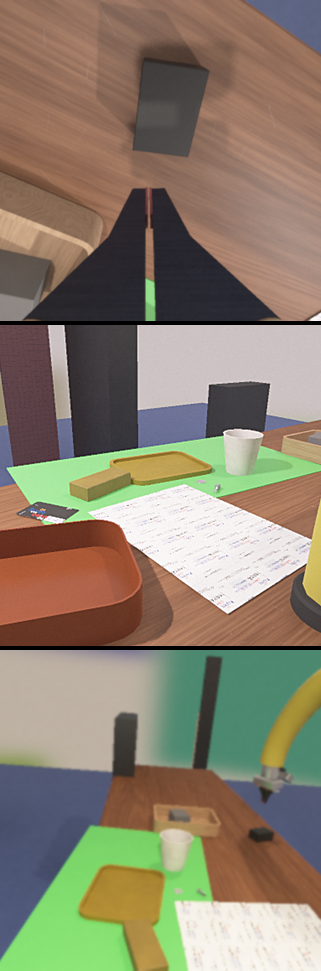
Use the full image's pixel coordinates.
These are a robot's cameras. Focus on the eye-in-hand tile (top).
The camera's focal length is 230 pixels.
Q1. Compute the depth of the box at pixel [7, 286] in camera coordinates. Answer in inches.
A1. 9.2 in

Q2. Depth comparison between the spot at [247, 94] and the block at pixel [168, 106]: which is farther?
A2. The spot at [247, 94]

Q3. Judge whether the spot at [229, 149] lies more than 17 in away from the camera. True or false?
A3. False

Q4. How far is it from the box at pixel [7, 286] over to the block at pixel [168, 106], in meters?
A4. 0.249 m

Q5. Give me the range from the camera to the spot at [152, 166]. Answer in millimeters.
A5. 222 mm

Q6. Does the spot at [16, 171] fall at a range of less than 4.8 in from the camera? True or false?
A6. False

